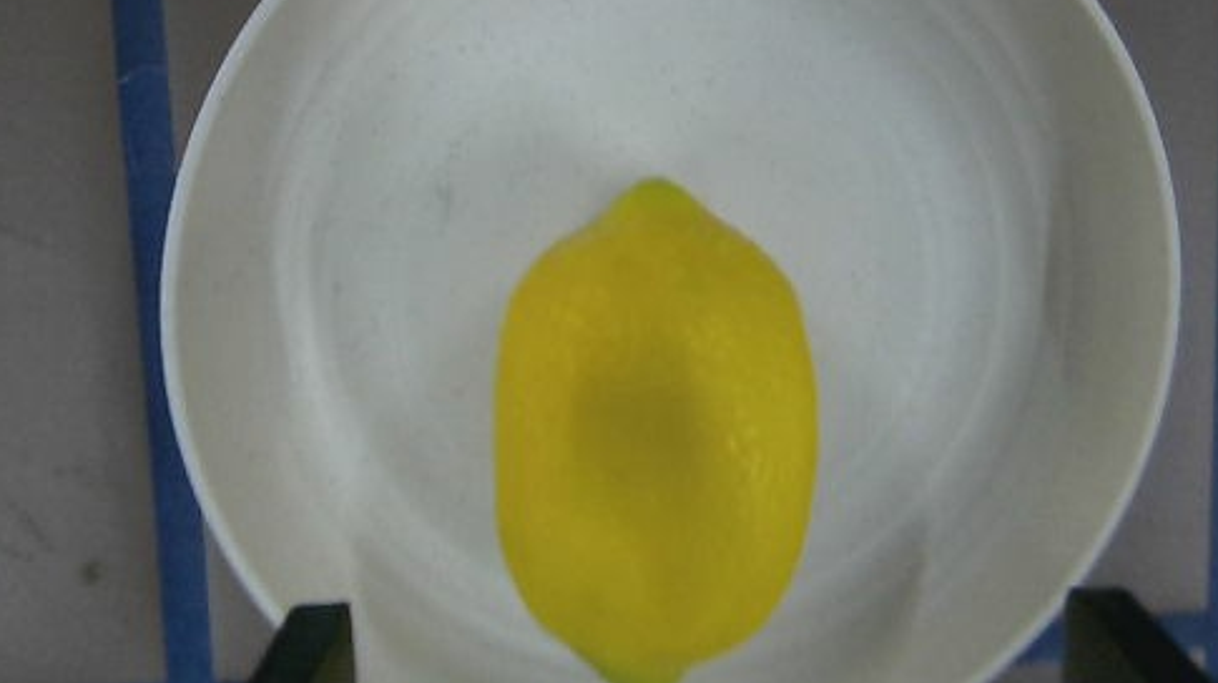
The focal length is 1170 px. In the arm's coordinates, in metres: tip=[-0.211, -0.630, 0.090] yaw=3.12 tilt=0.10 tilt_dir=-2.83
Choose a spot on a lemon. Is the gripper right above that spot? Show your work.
Lemon: pixel (656, 443)
Spot straight below the gripper: (670, 542)
Error right in the image ~ -0.001 m
Error up in the image ~ 0.016 m
Image right, in the arm's axes = (cos(yaw), sin(yaw)) = (cos(3.12), sin(3.12)) = (-1.000, 0.022)
Image up, in the arm's axes = (-sin(yaw), cos(yaw)) = (-0.022, -1.000)
Move = error right * image right + error up * image up = -0.001 * (-1.000, 0.022) + 0.016 * (-0.022, -1.000) = (0.001, -0.016) m
Target = tip + move = (-0.211, -0.630) + (0.001, -0.016) = (-0.210, -0.646) m
Distance to move = sqrt(0.001**2 + (-0.016)**2) = 0.016 m
Lined up (within 0.02 m)? 0.016 < 0.02, so yes
